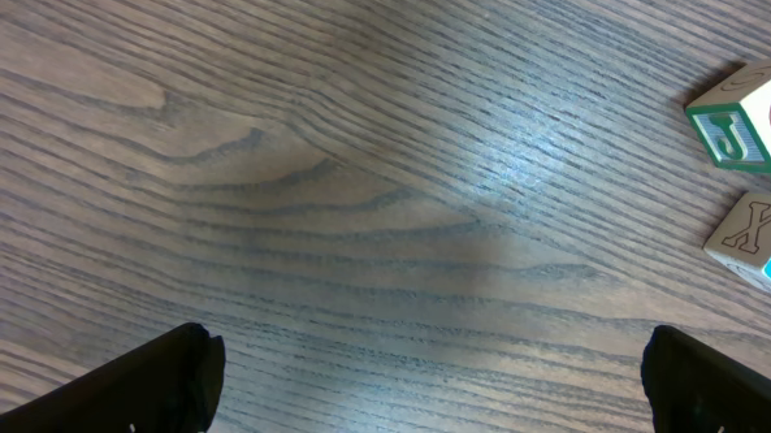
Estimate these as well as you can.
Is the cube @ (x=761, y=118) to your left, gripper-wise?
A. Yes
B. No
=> B
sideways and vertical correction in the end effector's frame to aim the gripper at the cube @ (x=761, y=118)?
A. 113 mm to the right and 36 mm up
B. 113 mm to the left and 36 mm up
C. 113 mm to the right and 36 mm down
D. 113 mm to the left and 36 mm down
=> A
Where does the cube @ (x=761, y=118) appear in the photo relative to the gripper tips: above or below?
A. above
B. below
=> A
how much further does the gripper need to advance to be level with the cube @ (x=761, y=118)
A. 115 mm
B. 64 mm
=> B
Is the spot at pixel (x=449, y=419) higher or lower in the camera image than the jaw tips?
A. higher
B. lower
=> B
